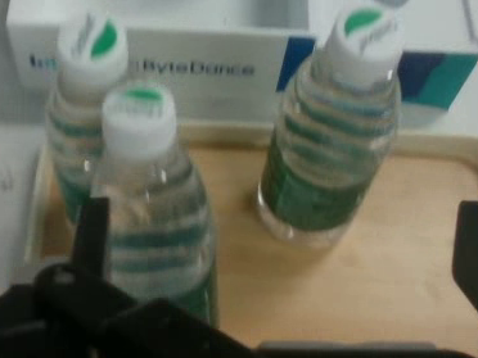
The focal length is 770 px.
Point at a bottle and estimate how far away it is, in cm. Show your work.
Pixel: (337, 123)
Opposite edges: (280, 110), (393, 140)
Size in pixels = sqrt((393 - 280)^2 + (140 - 110)^2) = 117 px
Physical size: about 5.9 cm
Distance from the camera = focal length * physical size / size in pixels = 770 * 5.9 / 117 = 38.8 cm
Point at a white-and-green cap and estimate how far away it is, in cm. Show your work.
Pixel: (366, 42)
Opposite edges: (347, 83), (383, 8)
Size in pixels = sqrt((383 - 347)^2 + (83 - 8)^2) = 83 px
Physical size: about 4.0 cm
Distance from the camera = focal length * physical size / size in pixels = 770 * 4.0 / 83 = 37.1 cm
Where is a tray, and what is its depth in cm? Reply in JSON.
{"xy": [383, 286], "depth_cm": 47.4}
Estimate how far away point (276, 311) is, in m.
0.466
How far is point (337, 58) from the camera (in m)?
0.373
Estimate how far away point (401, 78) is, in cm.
50.3
